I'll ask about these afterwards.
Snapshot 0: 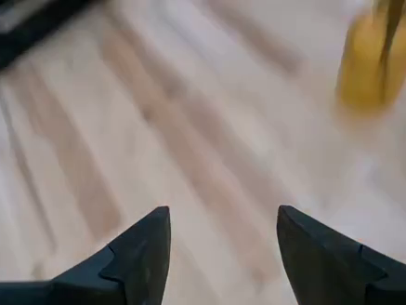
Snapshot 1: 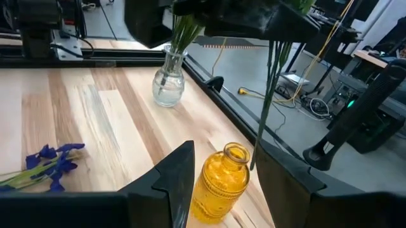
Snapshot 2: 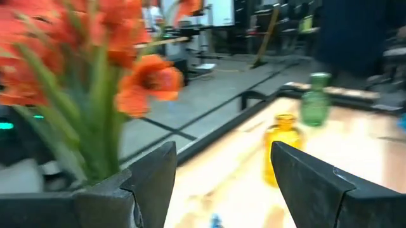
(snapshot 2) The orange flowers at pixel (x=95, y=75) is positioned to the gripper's left.
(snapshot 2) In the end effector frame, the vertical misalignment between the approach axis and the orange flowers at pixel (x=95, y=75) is 33 millimeters up.
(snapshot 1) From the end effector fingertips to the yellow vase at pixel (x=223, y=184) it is 156 millimeters.
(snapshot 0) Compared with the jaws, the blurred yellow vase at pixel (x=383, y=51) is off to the right.
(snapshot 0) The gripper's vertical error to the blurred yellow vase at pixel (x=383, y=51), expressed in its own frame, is 61 millimeters up.
